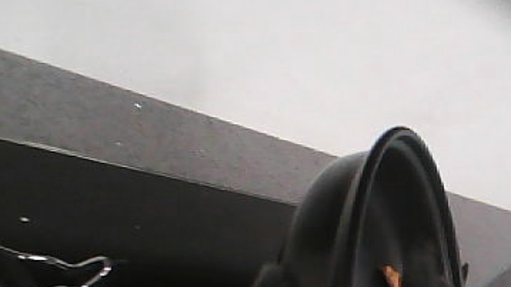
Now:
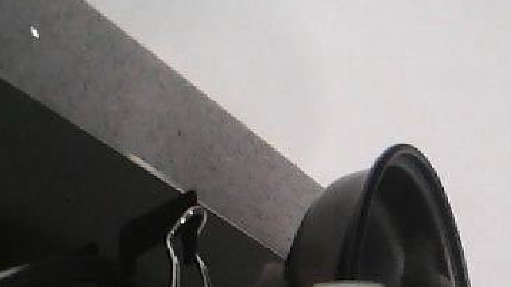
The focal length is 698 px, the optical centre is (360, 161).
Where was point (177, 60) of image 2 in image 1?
out of view
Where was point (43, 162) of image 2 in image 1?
out of view
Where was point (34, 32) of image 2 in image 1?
out of view
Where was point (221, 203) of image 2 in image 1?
out of view
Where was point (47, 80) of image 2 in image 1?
out of view
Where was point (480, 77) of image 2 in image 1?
out of view
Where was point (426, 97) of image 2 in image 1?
out of view
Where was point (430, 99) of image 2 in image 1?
out of view
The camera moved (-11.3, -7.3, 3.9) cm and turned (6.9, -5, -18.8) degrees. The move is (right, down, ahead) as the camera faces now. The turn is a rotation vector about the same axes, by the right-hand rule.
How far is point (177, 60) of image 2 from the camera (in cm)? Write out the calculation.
Same point in image 1: out of view, so can't triangulate
Depth: about 48.7 cm
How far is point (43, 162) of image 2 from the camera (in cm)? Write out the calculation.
Same point in image 1: out of view, so can't triangulate
Depth: about 36.3 cm
